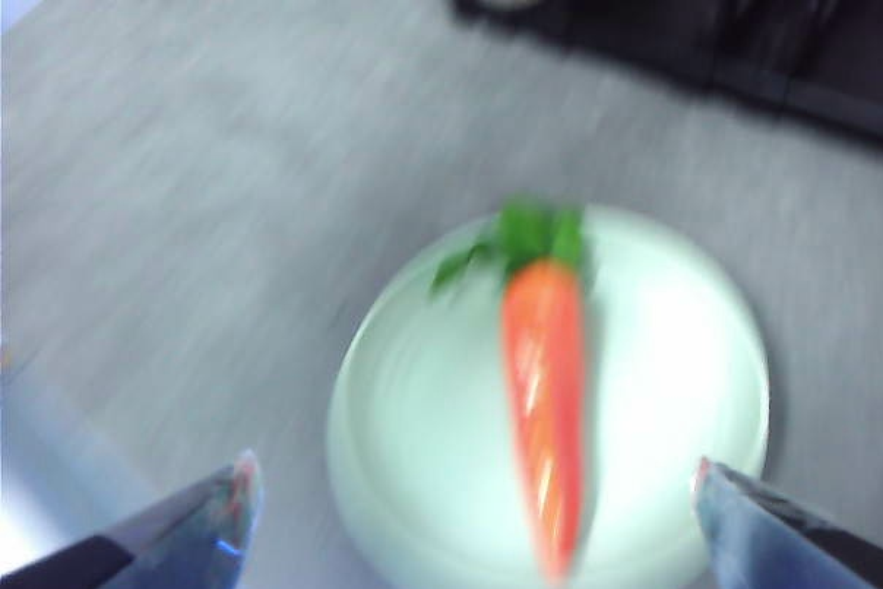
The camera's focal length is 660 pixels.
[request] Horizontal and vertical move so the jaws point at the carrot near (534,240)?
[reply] Jog 28 mm right and 3 mm up.
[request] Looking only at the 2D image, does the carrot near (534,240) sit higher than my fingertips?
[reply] Yes.
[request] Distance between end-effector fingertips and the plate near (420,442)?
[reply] The fingertips are 199 mm from the plate near (420,442).
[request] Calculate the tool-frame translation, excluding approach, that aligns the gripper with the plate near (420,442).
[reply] The sideways and vertical offset from the gripper's axis to the plate near (420,442) is 29 mm left and 90 mm down.
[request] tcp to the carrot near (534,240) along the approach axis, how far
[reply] About 215 mm along the axis.
